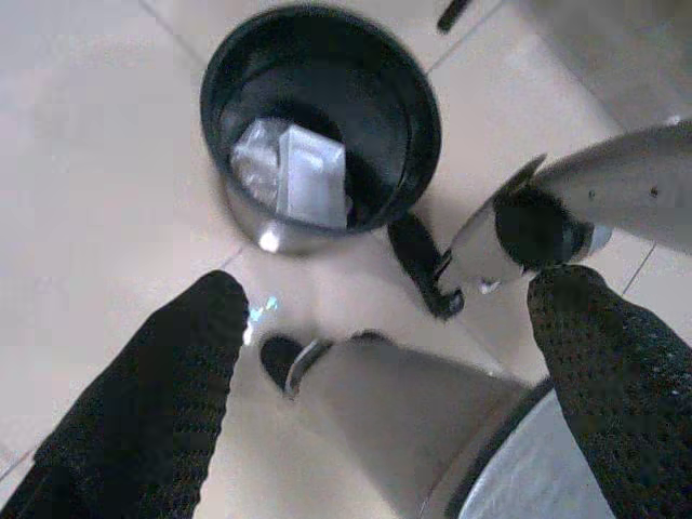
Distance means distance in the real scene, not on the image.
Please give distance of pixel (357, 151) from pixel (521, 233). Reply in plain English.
Looks like 0.295 metres.
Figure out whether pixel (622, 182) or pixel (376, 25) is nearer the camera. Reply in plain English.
Pixel (622, 182), by the look of it.
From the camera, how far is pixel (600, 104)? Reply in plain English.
The camera is 0.848 metres from pixel (600, 104).
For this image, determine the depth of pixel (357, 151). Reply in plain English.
About 0.620 metres from the camera.
